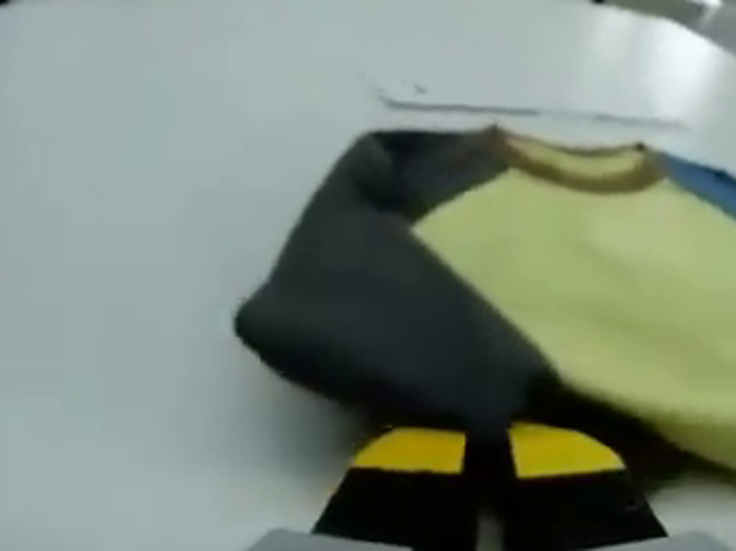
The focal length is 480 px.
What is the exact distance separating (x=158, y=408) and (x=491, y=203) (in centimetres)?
19.3

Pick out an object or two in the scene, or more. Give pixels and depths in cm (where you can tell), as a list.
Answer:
- dark grey sleeve (363,308): 12.8 cm
- thin pale strip (522,103): 36.7 cm
- white table (10,206)

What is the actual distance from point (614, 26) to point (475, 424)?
84.6 centimetres

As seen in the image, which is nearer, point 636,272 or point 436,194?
point 636,272

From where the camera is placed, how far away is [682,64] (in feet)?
1.83

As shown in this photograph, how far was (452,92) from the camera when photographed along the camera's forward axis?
37.5 cm

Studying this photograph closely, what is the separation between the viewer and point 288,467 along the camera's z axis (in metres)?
0.15

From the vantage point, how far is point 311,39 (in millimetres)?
469

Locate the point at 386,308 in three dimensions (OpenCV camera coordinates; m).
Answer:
(0.005, 0.009, 0.129)

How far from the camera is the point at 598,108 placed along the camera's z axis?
0.38 metres

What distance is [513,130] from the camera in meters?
0.33

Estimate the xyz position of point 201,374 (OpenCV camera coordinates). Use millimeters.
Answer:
(-64, 38, 174)

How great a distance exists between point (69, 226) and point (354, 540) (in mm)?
238

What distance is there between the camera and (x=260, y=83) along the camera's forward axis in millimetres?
373

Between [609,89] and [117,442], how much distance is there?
49.7cm

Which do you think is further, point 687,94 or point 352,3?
point 352,3

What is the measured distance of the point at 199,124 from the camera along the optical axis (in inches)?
12.47

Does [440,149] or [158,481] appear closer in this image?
[158,481]
